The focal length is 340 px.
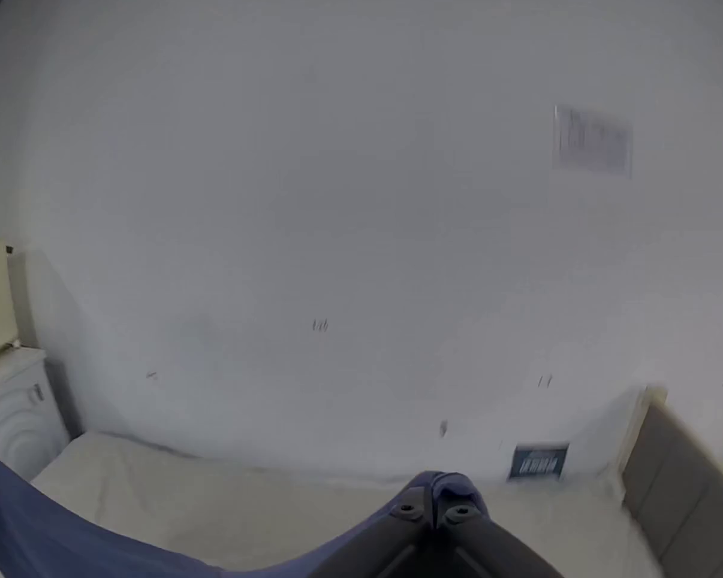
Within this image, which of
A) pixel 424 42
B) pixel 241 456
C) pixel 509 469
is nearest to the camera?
pixel 424 42

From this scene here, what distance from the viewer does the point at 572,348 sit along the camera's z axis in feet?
2.58

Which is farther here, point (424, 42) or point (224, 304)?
point (224, 304)

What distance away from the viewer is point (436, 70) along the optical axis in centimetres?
73.8

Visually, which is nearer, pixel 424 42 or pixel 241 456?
pixel 424 42

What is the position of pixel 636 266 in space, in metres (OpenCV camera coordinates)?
(0.737, -0.091, 0.723)

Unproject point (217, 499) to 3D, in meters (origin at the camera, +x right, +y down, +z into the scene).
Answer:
(-0.445, 0.570, 0.805)

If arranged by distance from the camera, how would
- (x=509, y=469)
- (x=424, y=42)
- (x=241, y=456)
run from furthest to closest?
(x=241, y=456) > (x=509, y=469) > (x=424, y=42)

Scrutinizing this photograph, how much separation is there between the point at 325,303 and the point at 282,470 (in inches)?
22.00

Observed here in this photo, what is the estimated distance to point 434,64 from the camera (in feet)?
2.41

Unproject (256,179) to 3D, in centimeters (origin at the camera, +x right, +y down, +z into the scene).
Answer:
(-27.9, -28.5, 85.0)

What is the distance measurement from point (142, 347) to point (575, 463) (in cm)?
147.1

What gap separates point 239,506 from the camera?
2.586 ft

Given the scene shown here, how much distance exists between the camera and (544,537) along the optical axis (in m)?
0.61

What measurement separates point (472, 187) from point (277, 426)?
33.70 inches

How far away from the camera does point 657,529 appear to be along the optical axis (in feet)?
1.42

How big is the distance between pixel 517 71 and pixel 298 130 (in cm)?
56.8

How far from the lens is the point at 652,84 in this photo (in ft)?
2.06

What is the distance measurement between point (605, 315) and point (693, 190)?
0.50m

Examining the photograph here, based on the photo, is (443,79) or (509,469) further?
(509,469)

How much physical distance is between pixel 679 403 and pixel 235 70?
1712mm

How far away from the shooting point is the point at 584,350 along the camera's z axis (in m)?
0.78

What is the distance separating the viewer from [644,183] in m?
0.69
